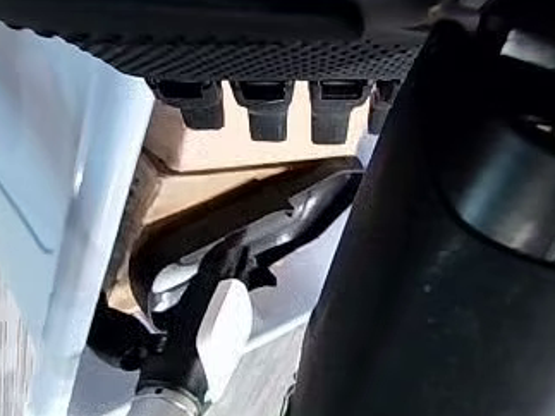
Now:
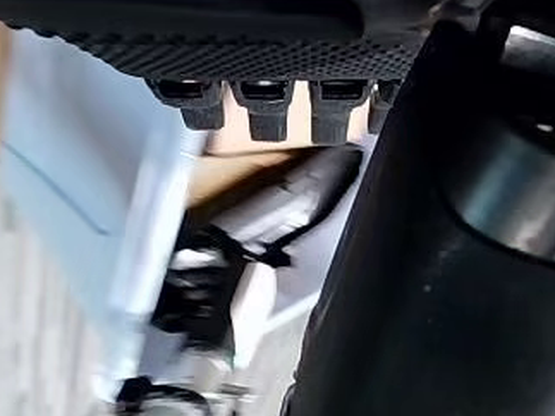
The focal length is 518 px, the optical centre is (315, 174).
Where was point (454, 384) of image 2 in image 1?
on the gripper
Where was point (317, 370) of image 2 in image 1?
on the gripper
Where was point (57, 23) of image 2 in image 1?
on the gripper
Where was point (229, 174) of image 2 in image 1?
[204, 186]
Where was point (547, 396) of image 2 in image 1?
on the gripper
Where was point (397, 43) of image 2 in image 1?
on the gripper
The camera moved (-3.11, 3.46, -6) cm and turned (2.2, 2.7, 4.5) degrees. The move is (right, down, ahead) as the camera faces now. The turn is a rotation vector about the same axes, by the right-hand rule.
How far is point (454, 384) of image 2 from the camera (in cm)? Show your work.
In image 1: it moves with the camera, so can't triangulate
Depth by eye ≈ 6.1 cm
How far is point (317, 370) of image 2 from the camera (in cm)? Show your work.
In image 1: it moves with the camera, so can't triangulate
Depth by eye ≈ 7.1 cm
